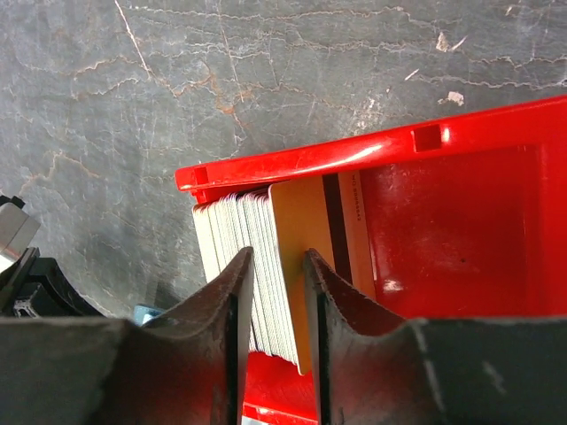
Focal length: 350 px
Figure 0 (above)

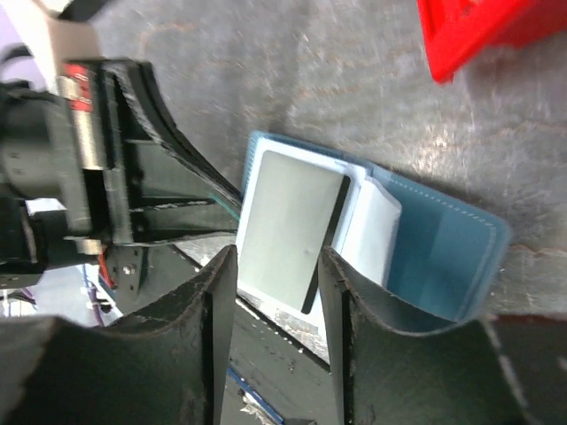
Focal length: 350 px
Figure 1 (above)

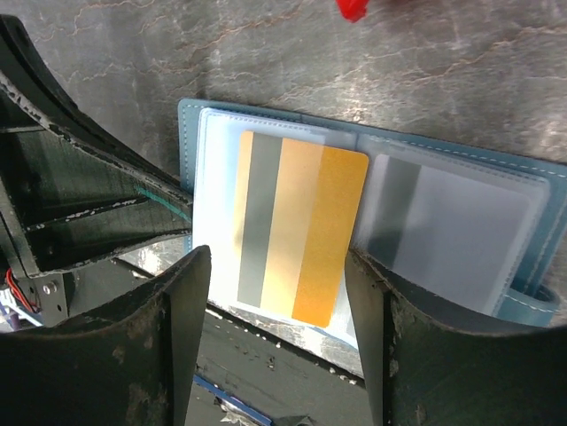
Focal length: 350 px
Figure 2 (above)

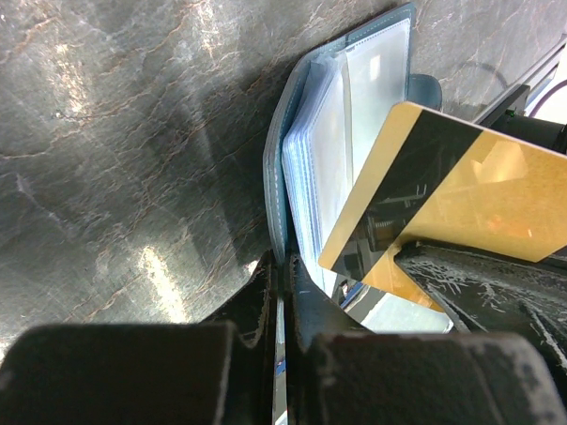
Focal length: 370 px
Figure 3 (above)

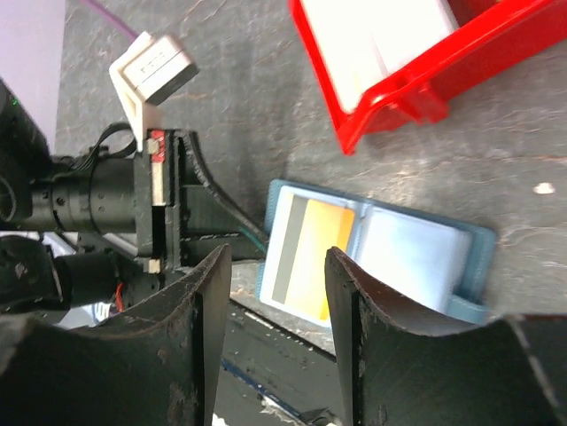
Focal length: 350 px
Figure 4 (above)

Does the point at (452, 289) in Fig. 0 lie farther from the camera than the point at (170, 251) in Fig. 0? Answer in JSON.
{"value": false}
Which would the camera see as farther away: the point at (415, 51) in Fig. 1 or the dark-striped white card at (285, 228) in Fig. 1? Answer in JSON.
{"value": "dark-striped white card at (285, 228) in Fig. 1"}
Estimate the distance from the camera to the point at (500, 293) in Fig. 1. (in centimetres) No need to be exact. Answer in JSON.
{"value_cm": 15}
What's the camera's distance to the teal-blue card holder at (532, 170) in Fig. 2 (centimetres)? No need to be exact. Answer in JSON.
{"value_cm": 12}
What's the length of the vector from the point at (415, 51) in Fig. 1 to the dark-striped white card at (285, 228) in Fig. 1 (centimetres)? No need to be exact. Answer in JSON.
{"value_cm": 11}
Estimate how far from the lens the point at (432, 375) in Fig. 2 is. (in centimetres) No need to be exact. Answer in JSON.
{"value_cm": 7}
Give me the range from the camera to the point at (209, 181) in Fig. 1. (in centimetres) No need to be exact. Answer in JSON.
{"value_cm": 21}
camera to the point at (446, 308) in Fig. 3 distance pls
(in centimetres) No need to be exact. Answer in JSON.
{"value_cm": 12}
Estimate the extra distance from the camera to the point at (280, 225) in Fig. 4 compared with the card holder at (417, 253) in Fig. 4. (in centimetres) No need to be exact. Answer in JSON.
{"value_cm": 6}
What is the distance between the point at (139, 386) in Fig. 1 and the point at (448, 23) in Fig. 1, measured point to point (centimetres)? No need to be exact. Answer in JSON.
{"value_cm": 13}
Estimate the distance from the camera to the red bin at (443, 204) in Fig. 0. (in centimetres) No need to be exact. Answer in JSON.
{"value_cm": 17}
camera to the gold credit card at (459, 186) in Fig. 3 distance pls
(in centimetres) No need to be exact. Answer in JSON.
{"value_cm": 9}
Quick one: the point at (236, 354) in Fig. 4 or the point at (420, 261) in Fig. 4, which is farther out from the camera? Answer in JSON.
{"value": "point at (236, 354) in Fig. 4"}
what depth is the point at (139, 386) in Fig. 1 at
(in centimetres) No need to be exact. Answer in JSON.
{"value_cm": 6}
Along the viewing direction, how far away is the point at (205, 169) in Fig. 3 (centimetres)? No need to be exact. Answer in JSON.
{"value_cm": 14}
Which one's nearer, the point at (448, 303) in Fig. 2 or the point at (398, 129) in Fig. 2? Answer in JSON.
{"value": "point at (448, 303) in Fig. 2"}
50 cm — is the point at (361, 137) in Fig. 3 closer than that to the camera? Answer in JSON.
{"value": true}
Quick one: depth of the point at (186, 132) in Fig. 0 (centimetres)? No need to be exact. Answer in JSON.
{"value_cm": 25}
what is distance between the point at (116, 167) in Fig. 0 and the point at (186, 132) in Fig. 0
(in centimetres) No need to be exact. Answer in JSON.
{"value_cm": 10}
